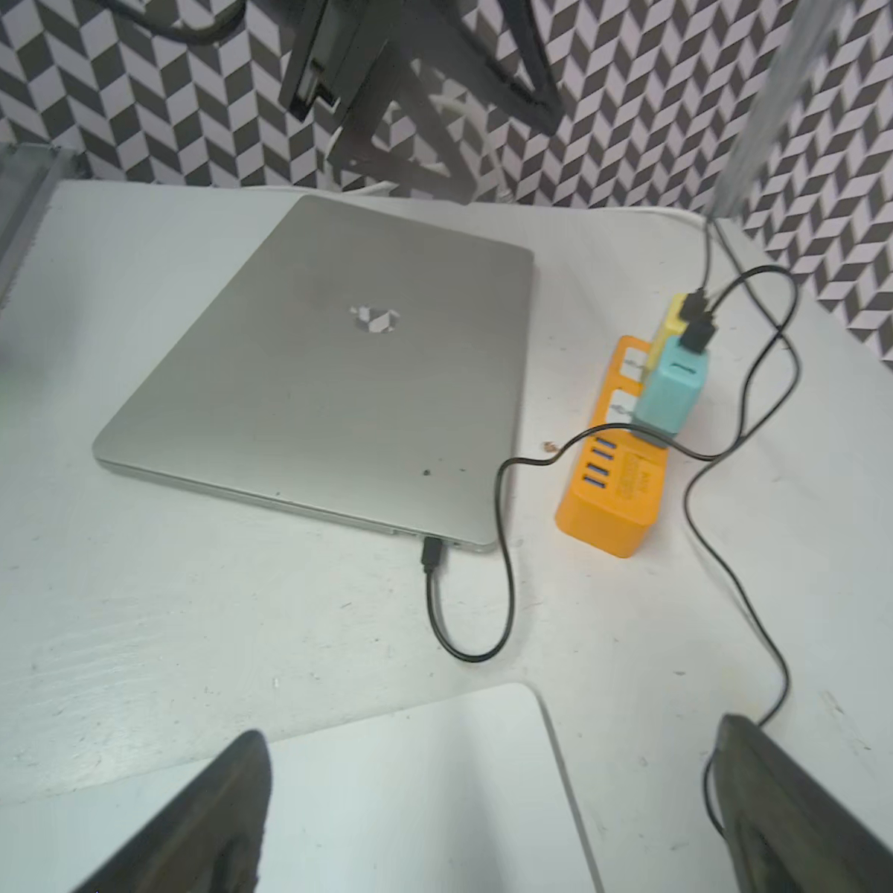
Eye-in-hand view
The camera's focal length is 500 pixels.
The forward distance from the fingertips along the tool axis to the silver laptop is 23.8 cm.
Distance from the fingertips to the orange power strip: 19.7 cm.
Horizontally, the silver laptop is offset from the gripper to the left.
